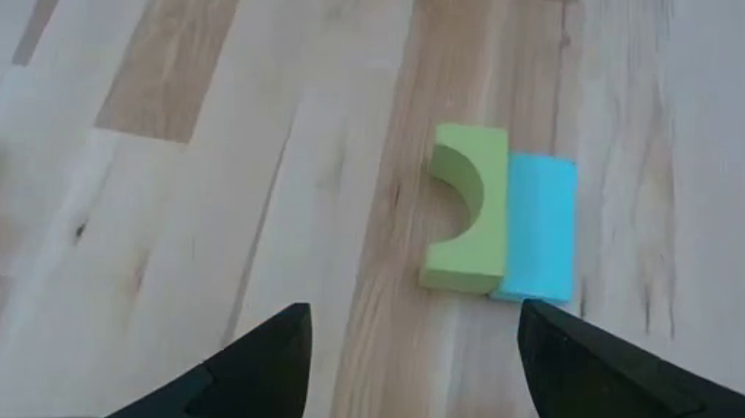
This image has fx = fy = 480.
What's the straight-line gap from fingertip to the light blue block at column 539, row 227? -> 102 mm
